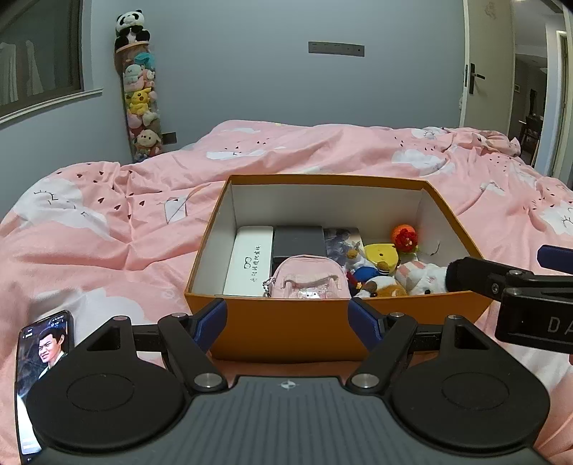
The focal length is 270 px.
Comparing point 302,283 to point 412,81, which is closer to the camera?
point 302,283

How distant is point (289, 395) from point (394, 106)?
2.22 meters

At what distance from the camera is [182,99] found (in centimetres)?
177.8

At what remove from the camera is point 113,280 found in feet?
0.85

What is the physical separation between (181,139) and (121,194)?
5.799ft

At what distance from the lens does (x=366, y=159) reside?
63.4cm

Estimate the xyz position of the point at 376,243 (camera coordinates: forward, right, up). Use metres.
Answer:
(0.392, 0.134, -0.007)

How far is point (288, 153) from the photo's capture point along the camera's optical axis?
24.50 inches

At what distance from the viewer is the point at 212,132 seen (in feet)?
3.34

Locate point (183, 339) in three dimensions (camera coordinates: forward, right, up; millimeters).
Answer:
(79, -34, -33)

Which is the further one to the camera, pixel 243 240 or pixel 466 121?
pixel 466 121

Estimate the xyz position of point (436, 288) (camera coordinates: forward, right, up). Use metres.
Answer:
(0.248, 0.157, -0.052)

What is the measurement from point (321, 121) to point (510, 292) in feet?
6.76

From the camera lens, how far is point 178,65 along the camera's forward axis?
1.61 metres

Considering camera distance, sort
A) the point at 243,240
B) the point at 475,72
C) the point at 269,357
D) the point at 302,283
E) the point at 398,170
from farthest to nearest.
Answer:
the point at 475,72, the point at 398,170, the point at 243,240, the point at 302,283, the point at 269,357

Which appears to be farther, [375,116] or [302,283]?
[375,116]

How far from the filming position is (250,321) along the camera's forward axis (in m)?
0.21

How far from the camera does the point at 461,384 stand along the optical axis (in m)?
0.05

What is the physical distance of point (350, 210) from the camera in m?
0.39

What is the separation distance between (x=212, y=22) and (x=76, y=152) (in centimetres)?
134.1

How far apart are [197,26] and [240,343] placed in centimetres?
218.9

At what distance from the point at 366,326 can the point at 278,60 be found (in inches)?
81.55

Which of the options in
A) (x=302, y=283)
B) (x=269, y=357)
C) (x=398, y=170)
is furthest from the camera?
(x=398, y=170)
